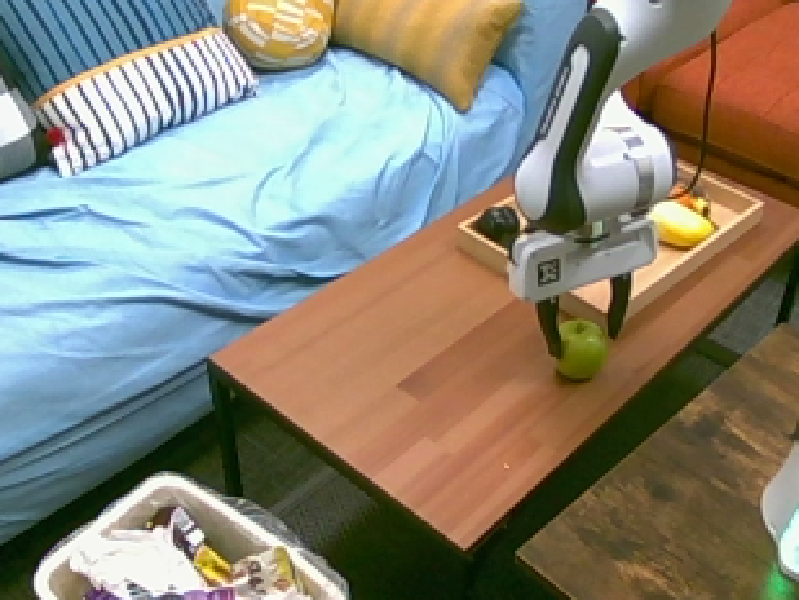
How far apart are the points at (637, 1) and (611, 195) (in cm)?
21.6
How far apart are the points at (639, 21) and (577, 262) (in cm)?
37.3
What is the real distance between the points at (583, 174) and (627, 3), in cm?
18.2
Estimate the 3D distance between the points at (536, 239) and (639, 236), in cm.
14.4
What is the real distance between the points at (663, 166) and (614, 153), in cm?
5.9
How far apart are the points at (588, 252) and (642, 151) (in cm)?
19.4
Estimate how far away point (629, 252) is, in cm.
127.3
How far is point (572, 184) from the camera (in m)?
1.05
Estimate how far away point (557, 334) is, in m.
1.28
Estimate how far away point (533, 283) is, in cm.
122.4
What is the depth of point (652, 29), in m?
0.95
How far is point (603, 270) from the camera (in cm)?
126.4
